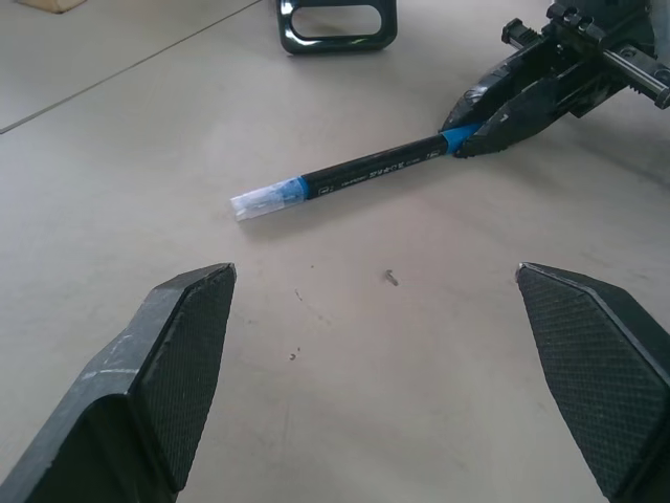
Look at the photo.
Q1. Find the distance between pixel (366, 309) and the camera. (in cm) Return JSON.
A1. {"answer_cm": 14.8}

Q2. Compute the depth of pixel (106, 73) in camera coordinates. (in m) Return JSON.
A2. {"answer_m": 0.214}

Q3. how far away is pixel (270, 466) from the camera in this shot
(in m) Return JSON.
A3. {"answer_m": 0.112}

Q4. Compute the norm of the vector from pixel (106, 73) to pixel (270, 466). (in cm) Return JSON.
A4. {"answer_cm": 21.1}

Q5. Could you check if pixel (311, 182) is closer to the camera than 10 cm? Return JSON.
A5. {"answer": false}

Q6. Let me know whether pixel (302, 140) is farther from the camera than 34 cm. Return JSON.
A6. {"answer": false}

